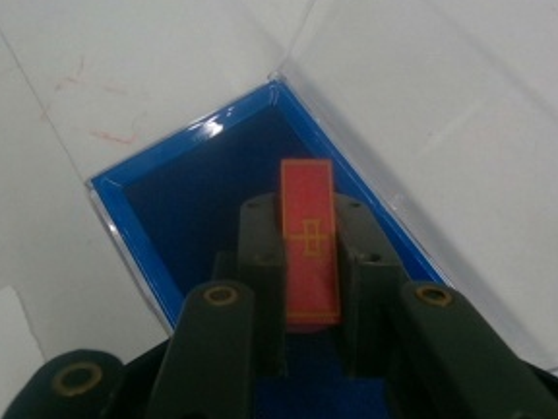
<question>Are the camera and the point at (411,189) less than 7 cm apart?
1. No
2. Yes</question>
<answer>1</answer>
<question>Which one is deeper in the image, the point at (28,12) or the point at (487,301)?
1. the point at (28,12)
2. the point at (487,301)</question>
<answer>1</answer>
<question>Give me the depth of the point at (285,24).
1. 41.4 cm
2. 19.7 cm
3. 28.5 cm</question>
<answer>2</answer>
<question>does the point at (320,270) sit further than 20 cm away from the lens
1. No
2. Yes</question>
<answer>1</answer>
<question>Camera-to-point at (159,235) range?
1. 14.3 cm
2. 8.0 cm</question>
<answer>1</answer>
